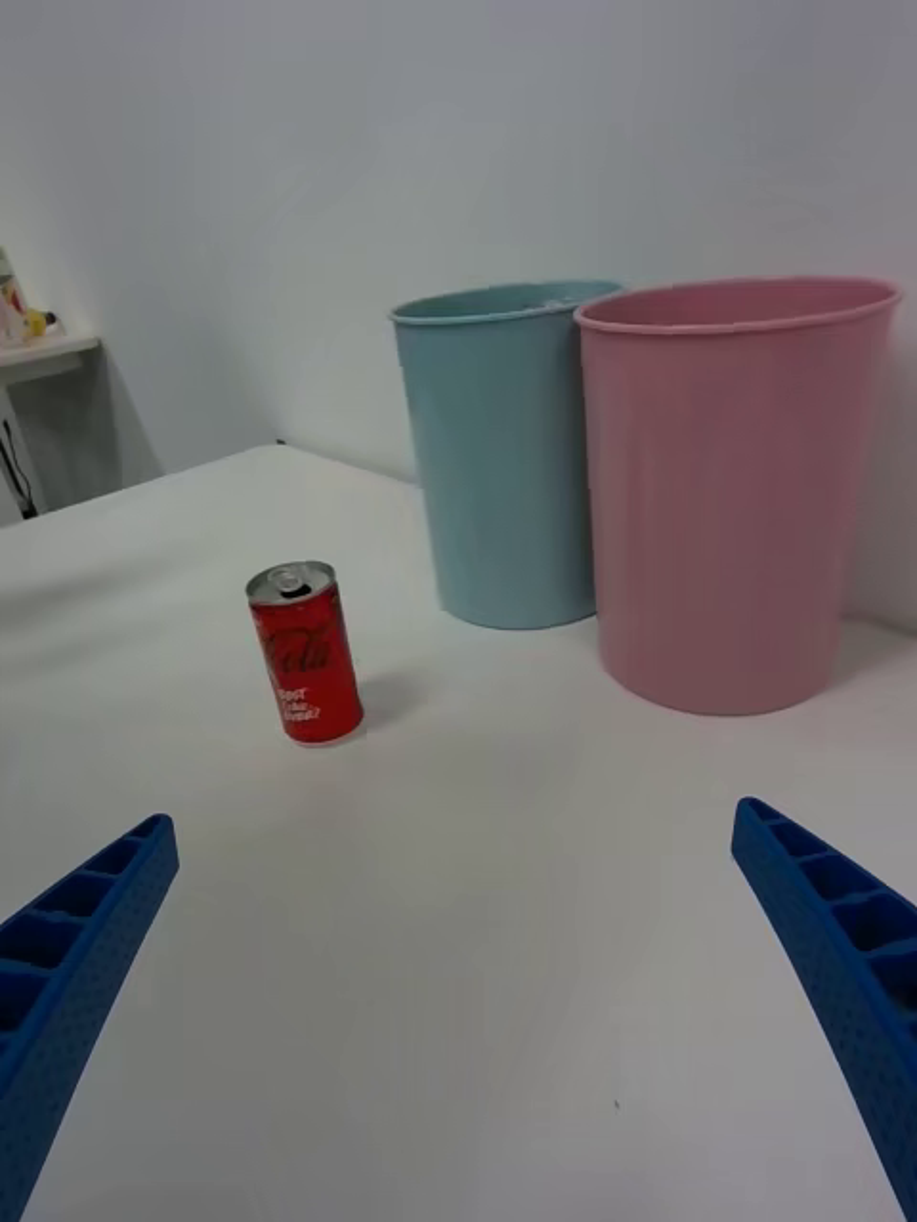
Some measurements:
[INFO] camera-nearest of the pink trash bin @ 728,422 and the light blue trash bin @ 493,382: pink trash bin
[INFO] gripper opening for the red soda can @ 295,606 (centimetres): 4.7
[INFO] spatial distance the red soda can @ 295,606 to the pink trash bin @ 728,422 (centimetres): 24.2
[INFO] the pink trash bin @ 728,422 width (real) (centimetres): 13.9
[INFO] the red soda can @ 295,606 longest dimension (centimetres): 11.0
